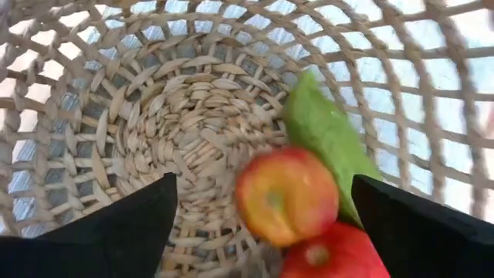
claw alignment to the red-yellow apple at (285, 196): right 15 millimetres, then down 33 millimetres
the red-yellow apple at (285, 196) depth: 158 millimetres
axial distance tip to the green fruit at (324, 132): 76 millimetres
